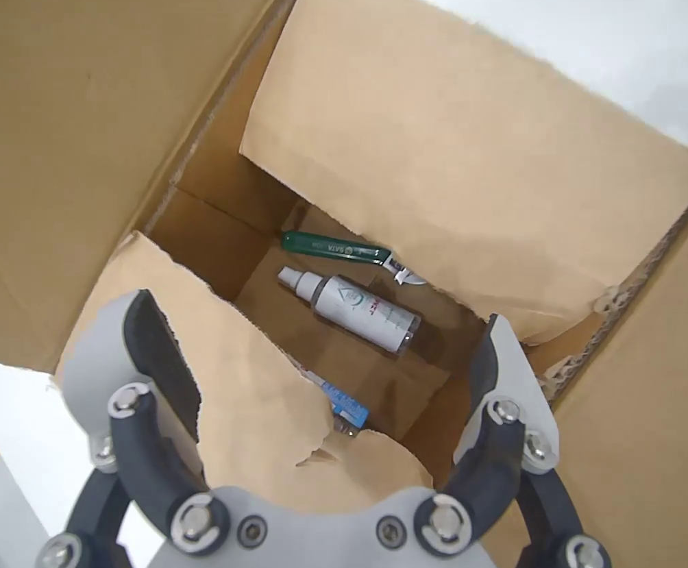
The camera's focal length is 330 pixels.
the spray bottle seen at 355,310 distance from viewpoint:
28.7 cm
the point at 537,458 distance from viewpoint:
7.9 cm
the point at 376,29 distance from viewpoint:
17.6 cm
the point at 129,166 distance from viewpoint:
19.4 cm
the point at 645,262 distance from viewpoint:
14.2 cm
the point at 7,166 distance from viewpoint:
15.8 cm
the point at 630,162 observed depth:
14.4 cm
